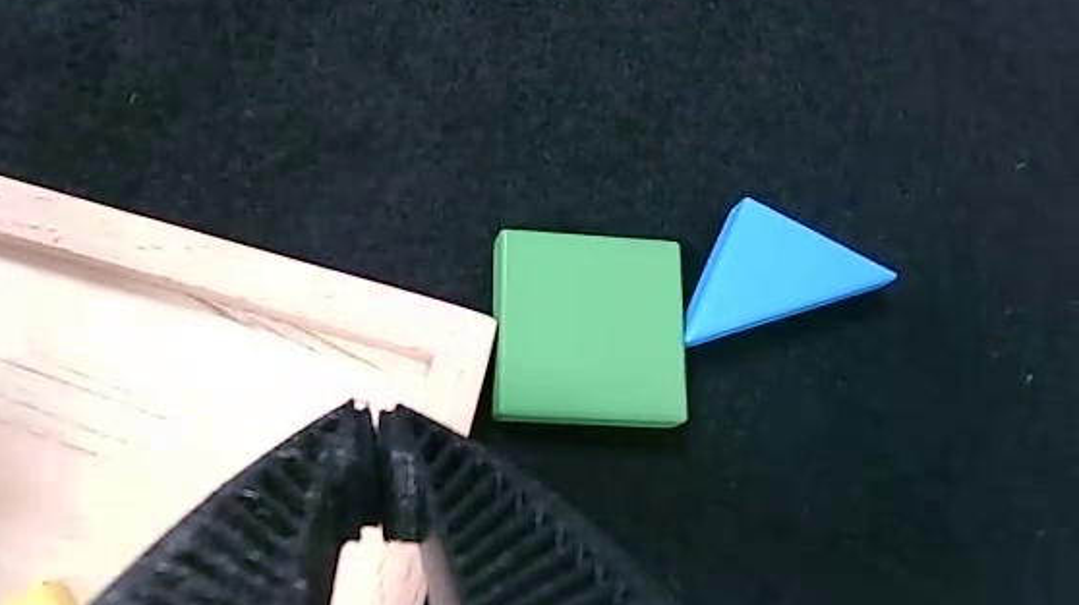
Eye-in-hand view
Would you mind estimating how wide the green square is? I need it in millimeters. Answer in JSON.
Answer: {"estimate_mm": 35}
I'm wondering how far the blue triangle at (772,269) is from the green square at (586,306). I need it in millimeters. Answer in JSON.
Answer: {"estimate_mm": 39}
